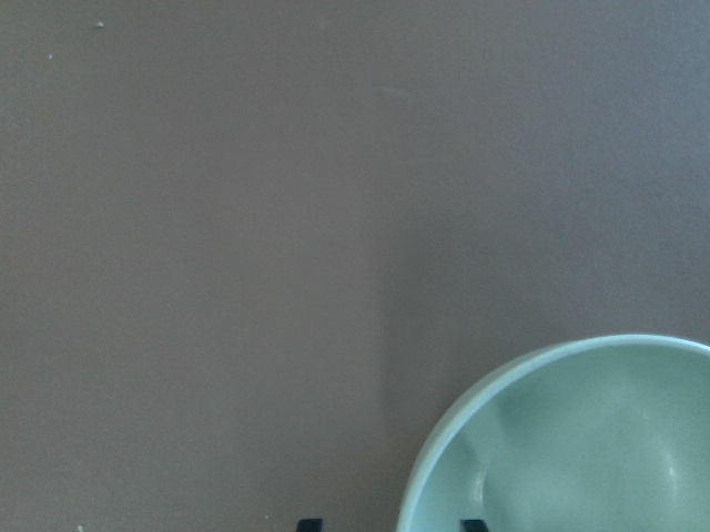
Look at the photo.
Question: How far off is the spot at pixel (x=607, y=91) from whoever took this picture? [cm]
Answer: 20.0 centimeters.

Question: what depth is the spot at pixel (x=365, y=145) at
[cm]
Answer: 19.7 centimeters.

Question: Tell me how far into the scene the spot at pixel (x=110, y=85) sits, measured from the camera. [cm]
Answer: 19.4 centimeters.

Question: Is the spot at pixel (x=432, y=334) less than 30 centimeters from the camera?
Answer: Yes.

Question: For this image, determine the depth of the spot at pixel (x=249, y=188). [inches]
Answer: 7.7 inches.

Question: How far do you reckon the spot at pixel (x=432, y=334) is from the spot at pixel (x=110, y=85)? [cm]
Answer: 15.4 centimeters.

